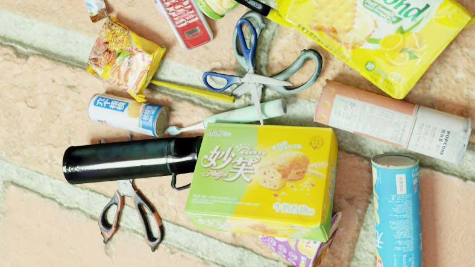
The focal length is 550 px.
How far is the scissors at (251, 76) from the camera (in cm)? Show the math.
Edge pixels: (202, 77), (264, 119)
Physical size across the view ~ 11.8 cm
Size in the image = sqrt((264 - 202)**2 + (119 - 77)**2) = 75 px
Depth = focal length * physical size / size in the image = 550 * 11.8 / 75 = 86.5 cm
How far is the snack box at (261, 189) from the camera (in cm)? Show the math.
Edge pixels: (189, 187), (335, 187)
Physical size across the view ~ 22.1 cm
Size in the image = 335 - 189 = 146 px
Depth = focal length * physical size / size in the image = 550 * 22.1 / 146 = 83.3 cm
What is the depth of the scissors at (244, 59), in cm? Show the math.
Edge pixels: (233, 30), (314, 82)
Physical size across the view ~ 15.3 cm
Size in the image = sqrt((314 - 233)**2 + (82 - 30)**2) = 96 px
Depth = focal length * physical size / size in the image = 550 * 15.3 / 96 = 87.7 cm
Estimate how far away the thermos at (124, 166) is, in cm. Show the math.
Edge pixels: (62, 166), (196, 162)
Physical size across the view ~ 22.8 cm
Size in the image = sqrt((196 - 62)**2 + (166 - 162)**2) = 134 px
Depth = focal length * physical size / size in the image = 550 * 22.8 / 134 = 93.6 cm
